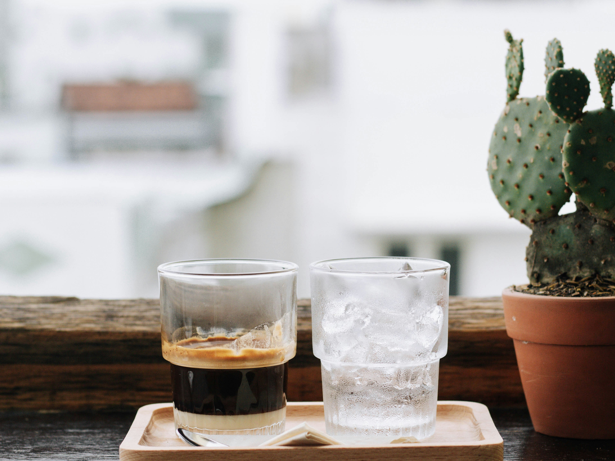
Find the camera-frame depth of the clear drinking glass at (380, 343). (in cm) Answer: The clear drinking glass at (380, 343) has a depth from the camera of 57.0 centimeters.
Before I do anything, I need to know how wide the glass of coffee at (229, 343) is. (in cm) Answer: The width of the glass of coffee at (229, 343) is 7.6 centimeters.
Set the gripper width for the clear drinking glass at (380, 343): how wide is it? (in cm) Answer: The physical width of the clear drinking glass at (380, 343) comes out to 7.8 centimeters.
